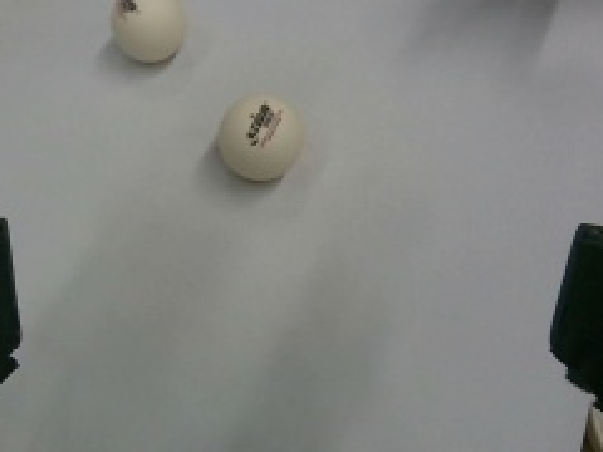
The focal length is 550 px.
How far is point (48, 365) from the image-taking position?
22.1cm

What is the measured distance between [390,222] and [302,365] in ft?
0.265

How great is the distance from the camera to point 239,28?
0.316 metres

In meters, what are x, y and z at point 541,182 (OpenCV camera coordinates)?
(0.116, -0.022, 0.282)

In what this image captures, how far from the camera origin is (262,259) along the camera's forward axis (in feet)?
0.825

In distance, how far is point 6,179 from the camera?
26.0 centimetres

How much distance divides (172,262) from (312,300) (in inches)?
2.61

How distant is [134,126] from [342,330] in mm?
149

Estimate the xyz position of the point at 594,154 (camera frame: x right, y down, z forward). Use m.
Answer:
(0.145, -0.036, 0.292)

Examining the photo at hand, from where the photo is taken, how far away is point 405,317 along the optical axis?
245 millimetres

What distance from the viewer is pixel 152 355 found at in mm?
227

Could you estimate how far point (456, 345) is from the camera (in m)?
0.242

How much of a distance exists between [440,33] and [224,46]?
12.4 cm

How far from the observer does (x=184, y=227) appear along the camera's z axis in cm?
25.6

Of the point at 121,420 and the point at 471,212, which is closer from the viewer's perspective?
the point at 121,420

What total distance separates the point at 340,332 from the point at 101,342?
103 millimetres

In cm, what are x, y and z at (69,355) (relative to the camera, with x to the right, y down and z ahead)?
(-10.0, 5.6, 22.4)

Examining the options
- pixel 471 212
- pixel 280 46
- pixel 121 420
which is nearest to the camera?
pixel 121 420

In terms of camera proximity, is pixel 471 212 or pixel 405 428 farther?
pixel 471 212

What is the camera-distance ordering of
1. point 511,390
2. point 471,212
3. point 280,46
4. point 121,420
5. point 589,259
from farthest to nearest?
point 280,46, point 471,212, point 511,390, point 121,420, point 589,259

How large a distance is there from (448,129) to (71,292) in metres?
0.204

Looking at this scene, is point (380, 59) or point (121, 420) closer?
point (121, 420)

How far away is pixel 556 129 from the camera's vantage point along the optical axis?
0.975ft
